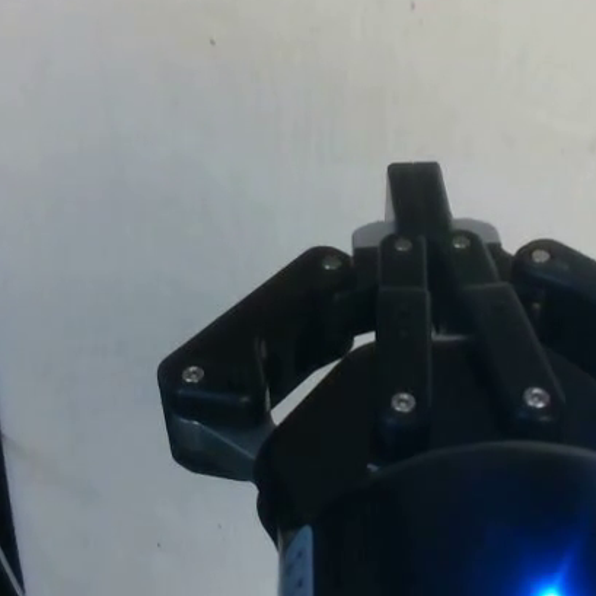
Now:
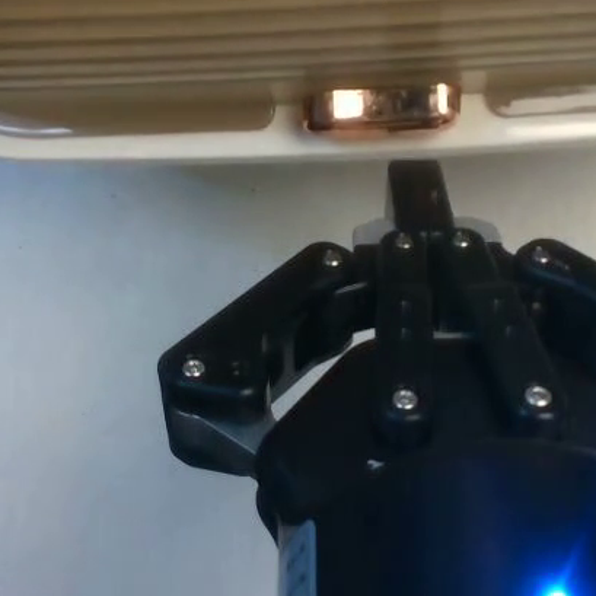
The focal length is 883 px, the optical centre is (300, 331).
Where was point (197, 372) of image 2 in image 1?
moved
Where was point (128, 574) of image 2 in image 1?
[85, 131]
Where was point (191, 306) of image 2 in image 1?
out of view
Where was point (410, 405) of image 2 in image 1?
moved
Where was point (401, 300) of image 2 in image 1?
moved
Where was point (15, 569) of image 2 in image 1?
out of view
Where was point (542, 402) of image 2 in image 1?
moved
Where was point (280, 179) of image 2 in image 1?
out of view
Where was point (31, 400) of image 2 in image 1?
out of view
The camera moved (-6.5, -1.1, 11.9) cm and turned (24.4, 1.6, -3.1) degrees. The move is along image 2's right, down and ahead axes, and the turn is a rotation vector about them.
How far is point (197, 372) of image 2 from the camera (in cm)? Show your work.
In image 1: it moved, so can't triangulate
Depth ≈ 16.6 cm
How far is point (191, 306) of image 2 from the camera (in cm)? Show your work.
In image 1: out of view, so can't triangulate
Depth ≈ 41.5 cm
